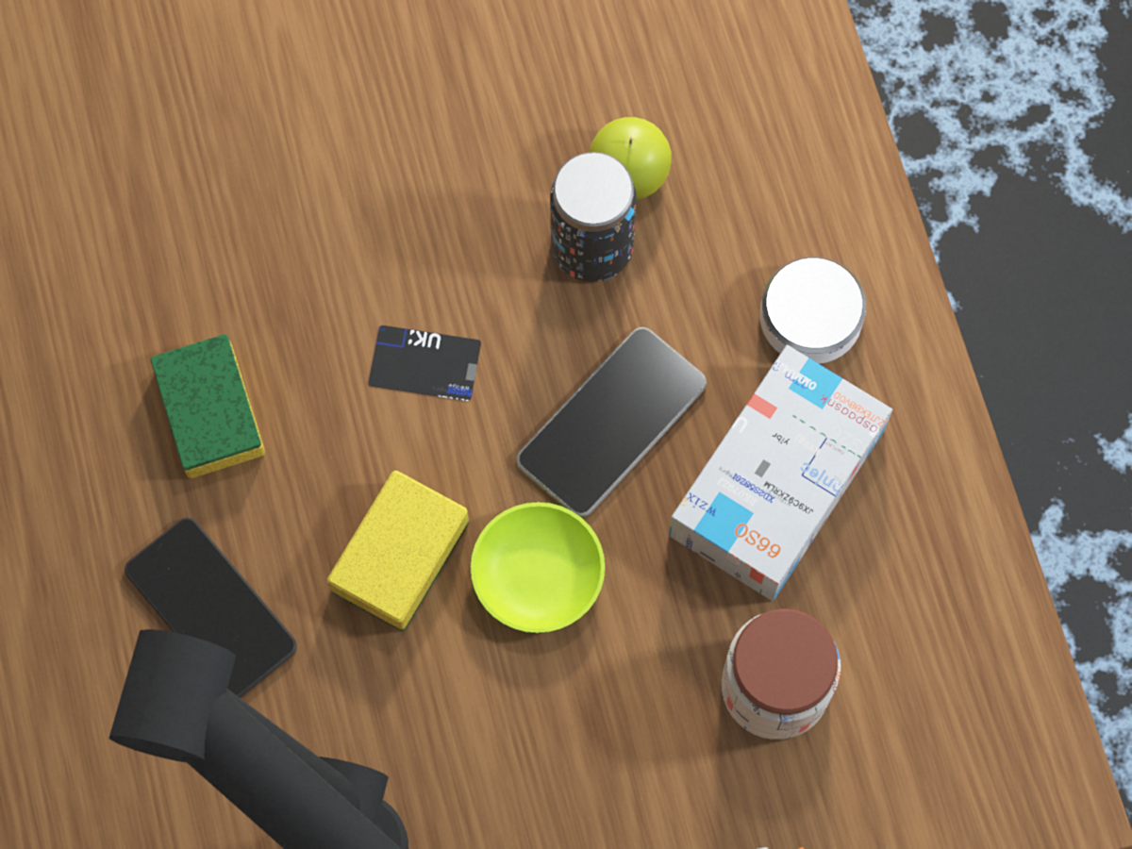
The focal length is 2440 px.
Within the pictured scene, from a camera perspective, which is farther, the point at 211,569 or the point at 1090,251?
the point at 1090,251

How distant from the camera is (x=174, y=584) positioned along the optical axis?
1.946m

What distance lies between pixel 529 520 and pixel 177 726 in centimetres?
62.4

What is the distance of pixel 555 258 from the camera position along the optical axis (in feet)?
6.658

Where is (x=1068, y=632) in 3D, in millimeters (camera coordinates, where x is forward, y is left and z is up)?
(2717, -559, -232)

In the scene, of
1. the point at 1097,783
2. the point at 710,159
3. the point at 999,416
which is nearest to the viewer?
the point at 1097,783

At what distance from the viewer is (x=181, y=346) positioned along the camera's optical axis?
2.017 m

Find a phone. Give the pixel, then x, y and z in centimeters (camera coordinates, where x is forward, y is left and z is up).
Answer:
[611,422], at (198.7, -3.7, 0.2)

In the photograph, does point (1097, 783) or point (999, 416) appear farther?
point (999, 416)

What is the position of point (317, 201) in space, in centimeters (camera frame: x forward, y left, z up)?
(205.6, 20.9, 18.8)

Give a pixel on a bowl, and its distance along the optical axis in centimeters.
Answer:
(538,567), 195.4 centimeters

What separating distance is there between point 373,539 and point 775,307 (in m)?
0.378

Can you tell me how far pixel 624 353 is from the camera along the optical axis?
200.5 cm

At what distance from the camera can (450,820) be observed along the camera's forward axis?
189.7 centimetres

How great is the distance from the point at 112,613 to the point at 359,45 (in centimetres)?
53.3

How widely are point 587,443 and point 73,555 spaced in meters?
0.424

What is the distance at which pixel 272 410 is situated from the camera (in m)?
1.999

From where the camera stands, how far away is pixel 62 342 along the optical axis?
6.621 feet

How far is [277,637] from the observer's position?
1.933 meters
